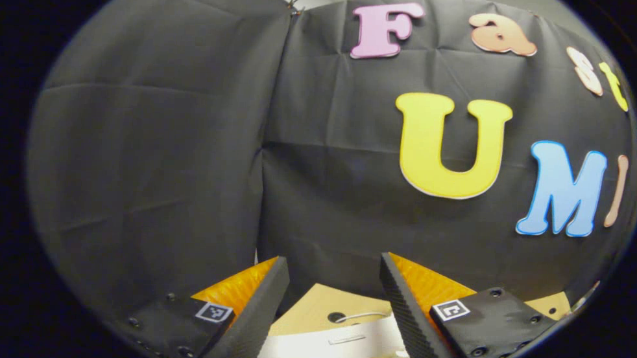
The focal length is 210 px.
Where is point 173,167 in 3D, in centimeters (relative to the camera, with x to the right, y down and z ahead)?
(-45.2, -3.3, 53.0)

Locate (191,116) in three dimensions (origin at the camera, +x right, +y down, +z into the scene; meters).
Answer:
(-0.414, -0.220, 0.547)

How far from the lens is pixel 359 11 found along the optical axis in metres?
0.608

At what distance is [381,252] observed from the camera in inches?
24.35

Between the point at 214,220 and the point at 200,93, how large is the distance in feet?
1.658

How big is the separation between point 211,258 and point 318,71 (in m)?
0.935

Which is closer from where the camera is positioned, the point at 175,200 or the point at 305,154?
the point at 175,200

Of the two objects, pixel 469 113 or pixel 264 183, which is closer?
pixel 469 113

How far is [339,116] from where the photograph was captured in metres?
0.678

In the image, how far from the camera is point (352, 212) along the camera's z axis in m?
0.663

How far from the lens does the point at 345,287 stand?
0.691 m

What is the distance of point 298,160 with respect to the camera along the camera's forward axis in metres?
0.756

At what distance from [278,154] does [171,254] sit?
598mm

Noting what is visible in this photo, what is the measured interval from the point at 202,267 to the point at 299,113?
775mm

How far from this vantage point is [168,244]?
0.522 m

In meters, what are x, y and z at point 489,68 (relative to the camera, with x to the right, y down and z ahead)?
(0.545, -0.395, 0.398)

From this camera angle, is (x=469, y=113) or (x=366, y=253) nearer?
(x=469, y=113)

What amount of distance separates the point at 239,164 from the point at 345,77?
54.3 centimetres

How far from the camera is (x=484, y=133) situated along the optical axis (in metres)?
0.437

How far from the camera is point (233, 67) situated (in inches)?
24.64

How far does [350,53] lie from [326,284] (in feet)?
3.385
